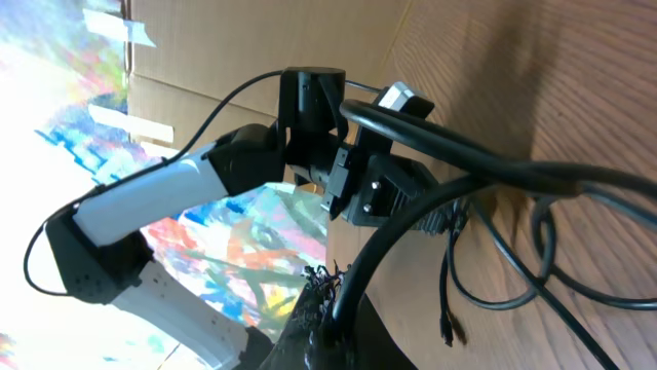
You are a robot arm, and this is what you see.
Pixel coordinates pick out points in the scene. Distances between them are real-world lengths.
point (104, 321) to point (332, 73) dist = 168cm
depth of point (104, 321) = 147cm
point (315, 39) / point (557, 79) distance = 61cm
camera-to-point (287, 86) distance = 34cm
